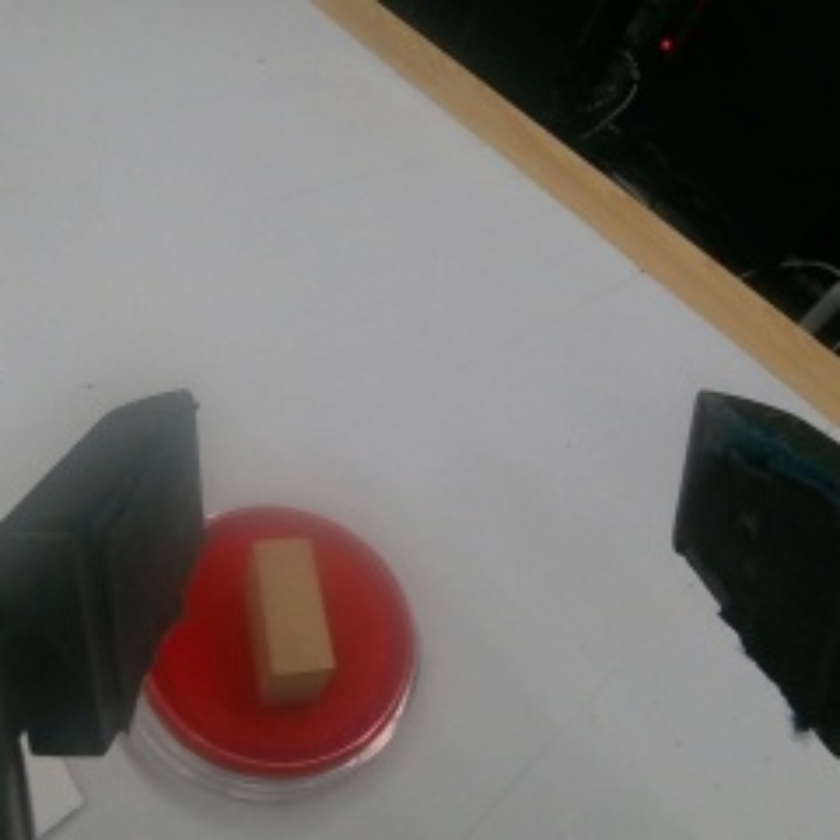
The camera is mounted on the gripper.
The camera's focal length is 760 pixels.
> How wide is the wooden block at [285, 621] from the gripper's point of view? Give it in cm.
1.6
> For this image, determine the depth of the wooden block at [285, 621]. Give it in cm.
17.9
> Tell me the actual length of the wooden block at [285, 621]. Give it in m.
0.039
